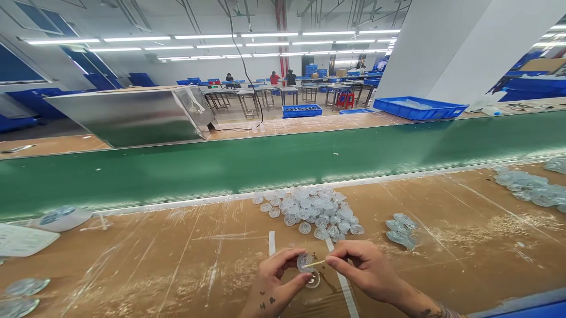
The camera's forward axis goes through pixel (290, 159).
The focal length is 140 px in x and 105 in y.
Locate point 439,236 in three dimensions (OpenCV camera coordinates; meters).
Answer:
(0.415, 0.284, 0.386)

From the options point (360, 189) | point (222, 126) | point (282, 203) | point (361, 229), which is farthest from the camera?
point (222, 126)

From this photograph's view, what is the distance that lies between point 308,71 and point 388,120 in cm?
738.1

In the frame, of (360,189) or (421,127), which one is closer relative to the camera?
(360,189)

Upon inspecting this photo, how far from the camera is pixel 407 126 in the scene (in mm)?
1034

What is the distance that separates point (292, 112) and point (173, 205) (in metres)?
2.134

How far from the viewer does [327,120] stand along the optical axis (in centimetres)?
118.7

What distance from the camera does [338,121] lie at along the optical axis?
1157 mm

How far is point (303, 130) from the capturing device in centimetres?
103.3

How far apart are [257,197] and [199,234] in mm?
209

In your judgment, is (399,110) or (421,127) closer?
(421,127)

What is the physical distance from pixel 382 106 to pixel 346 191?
144.9cm

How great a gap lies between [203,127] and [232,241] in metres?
1.018

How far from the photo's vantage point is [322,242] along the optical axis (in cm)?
37.0

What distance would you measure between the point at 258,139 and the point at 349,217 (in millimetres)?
850

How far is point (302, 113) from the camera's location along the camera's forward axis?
220.9 centimetres

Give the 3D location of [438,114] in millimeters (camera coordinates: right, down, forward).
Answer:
(1213, -489, 1135)

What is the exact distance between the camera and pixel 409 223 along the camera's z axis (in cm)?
39.7

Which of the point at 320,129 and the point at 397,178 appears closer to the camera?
the point at 397,178

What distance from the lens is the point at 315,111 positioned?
2.097 meters

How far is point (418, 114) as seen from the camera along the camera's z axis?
1125mm

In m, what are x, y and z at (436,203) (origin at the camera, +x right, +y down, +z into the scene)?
(0.502, 0.198, 0.475)

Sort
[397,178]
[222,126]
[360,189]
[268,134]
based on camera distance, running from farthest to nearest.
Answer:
[222,126]
[268,134]
[397,178]
[360,189]
